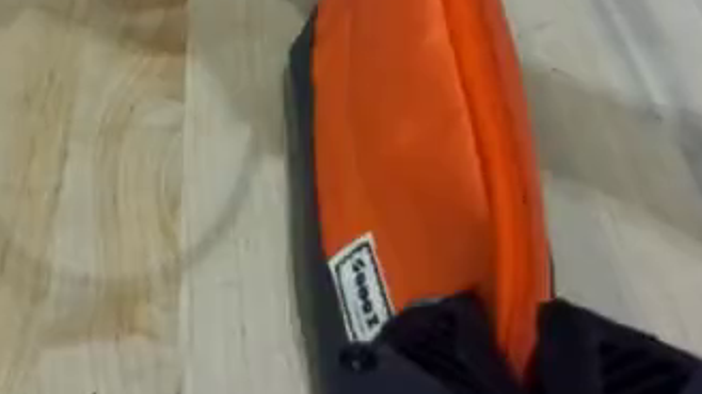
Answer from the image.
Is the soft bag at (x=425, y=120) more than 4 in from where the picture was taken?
Yes

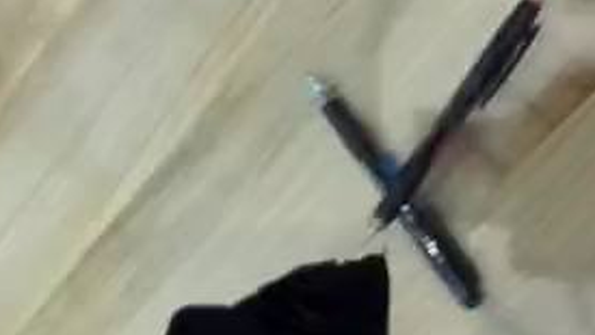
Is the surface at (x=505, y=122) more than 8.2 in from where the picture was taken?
Yes

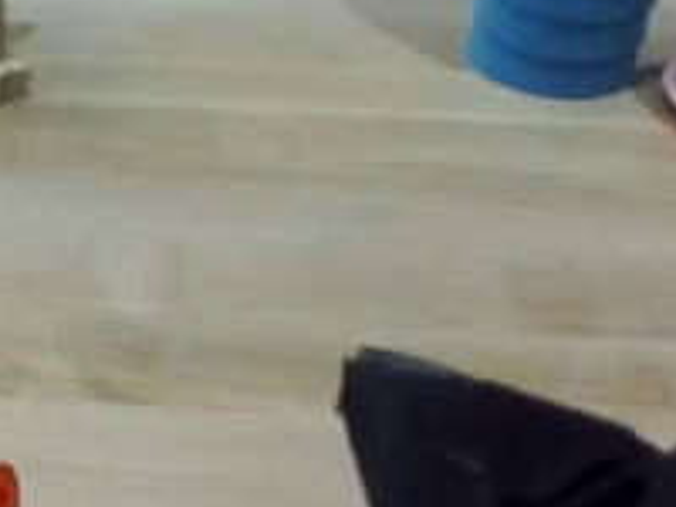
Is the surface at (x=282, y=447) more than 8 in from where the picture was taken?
Yes

